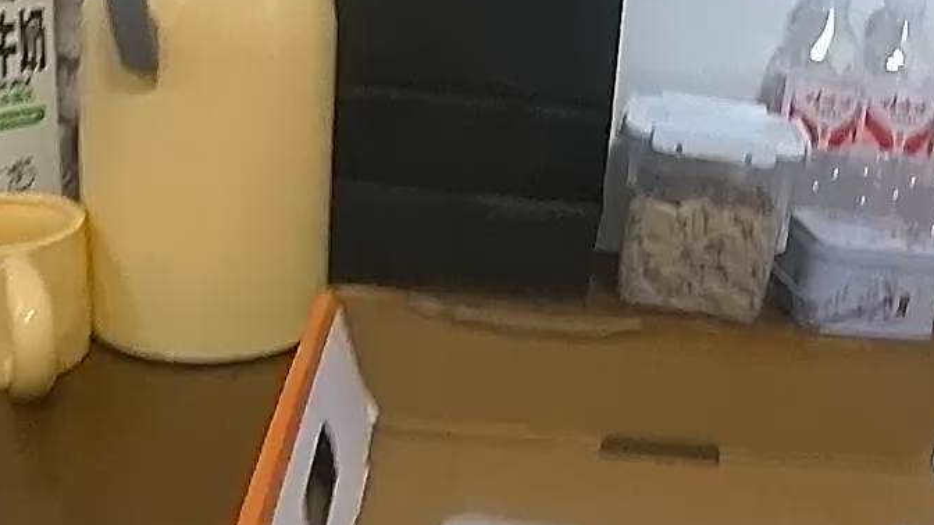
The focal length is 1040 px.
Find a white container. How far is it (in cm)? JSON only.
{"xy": [706, 161], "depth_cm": 62.3}
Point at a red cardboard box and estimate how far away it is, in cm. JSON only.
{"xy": [730, 463], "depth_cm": 48.9}
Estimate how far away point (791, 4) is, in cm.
70.7
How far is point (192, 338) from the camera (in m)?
0.541
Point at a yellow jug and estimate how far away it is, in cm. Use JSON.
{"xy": [205, 74], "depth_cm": 48.9}
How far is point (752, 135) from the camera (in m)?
0.612
